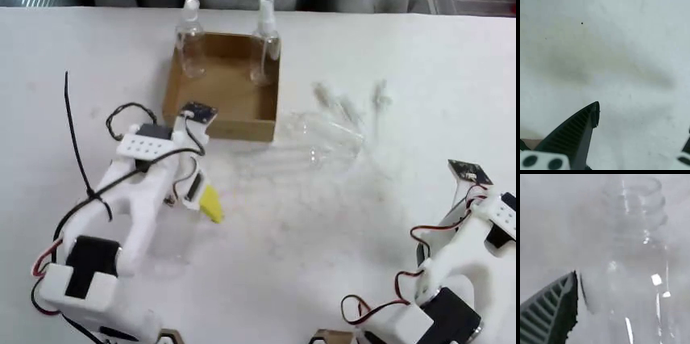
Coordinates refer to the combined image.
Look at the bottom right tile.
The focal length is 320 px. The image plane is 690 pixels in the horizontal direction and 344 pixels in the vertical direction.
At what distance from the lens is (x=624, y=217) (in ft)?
0.41

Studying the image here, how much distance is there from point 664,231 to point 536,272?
0.06 meters

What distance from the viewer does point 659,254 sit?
0.14 m

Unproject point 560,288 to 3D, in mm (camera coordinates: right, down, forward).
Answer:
(-16, 11, 119)

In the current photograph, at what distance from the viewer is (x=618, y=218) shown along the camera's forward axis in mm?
126

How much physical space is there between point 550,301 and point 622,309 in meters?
0.05

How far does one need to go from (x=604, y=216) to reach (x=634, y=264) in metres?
0.03

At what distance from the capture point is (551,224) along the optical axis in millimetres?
128

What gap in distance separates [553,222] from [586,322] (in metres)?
0.05

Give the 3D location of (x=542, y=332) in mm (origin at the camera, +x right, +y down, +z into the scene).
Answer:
(-19, 22, 99)

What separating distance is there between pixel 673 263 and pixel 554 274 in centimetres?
5.2

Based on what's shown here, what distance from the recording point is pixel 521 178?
11.7cm

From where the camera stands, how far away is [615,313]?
0.15 meters

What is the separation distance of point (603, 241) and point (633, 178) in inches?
1.15

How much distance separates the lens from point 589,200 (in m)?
0.12

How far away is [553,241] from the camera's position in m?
0.13

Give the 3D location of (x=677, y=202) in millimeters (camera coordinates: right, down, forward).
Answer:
(28, -22, 123)

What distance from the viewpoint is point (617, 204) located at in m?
0.12
